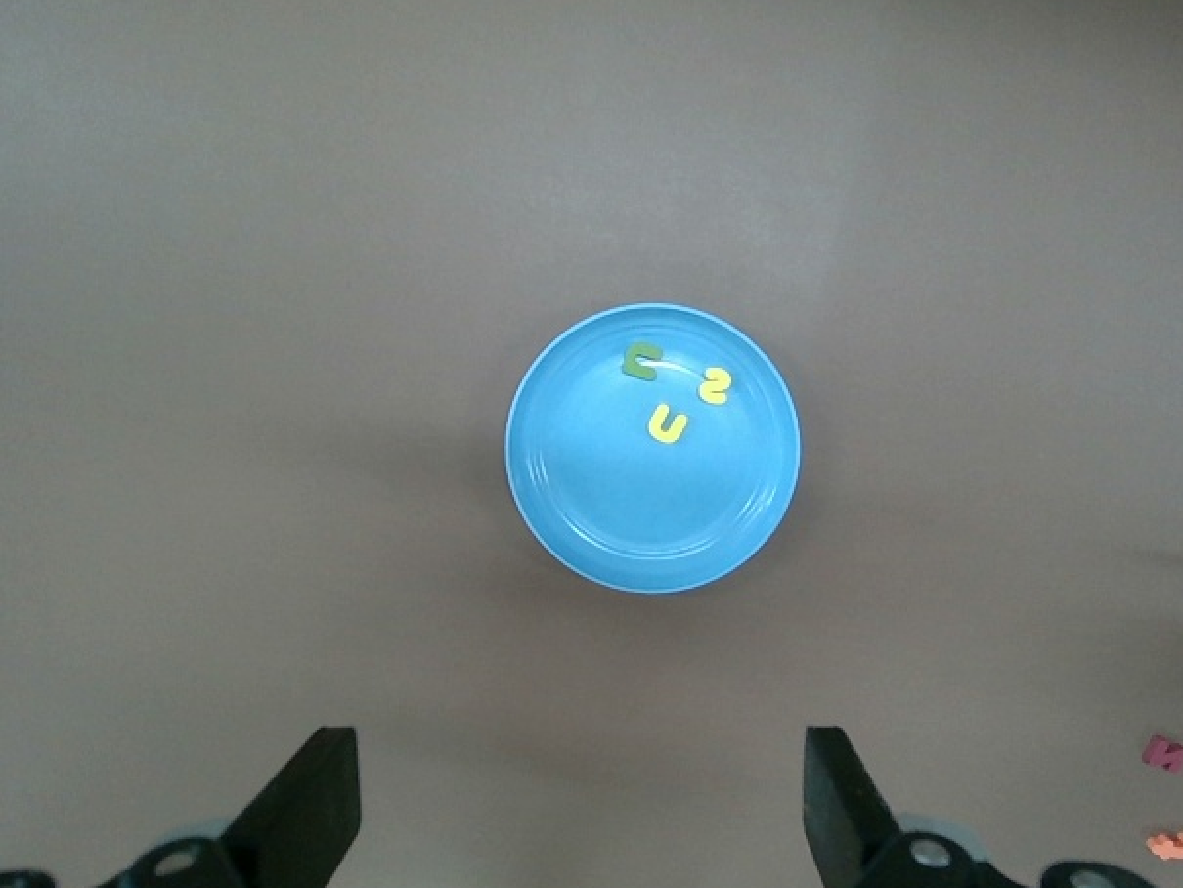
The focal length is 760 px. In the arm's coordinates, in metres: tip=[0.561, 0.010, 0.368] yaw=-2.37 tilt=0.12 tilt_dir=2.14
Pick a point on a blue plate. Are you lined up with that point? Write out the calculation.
Blue plate: pixel (654, 427)
Where the gripper would land: (629, 437)
Offset right in the image: about 0.017 m
Offset up in the image: about 0.007 m
Image right, in the arm's axes = (cos(yaw), sin(yaw)) = (cos(-2.37), sin(-2.37)) = (-0.717, -0.697)
Image up, in the arm's axes = (-sin(yaw), cos(yaw)) = (0.697, -0.717)
Move = offset right * image right + offset up * image up = 0.017 * (-0.717, -0.697) + 0.007 * (0.697, -0.717) = (-0.007, -0.017) m
New position = tip + move = (0.561, 0.010) + (-0.007, -0.017) = (0.554, -0.007) m
Distance to move = sqrt((-0.007)^2 + (-0.017)^2) = 0.018 m
Lined up (within 0.02 m)? 0.018 < 0.02, so yes
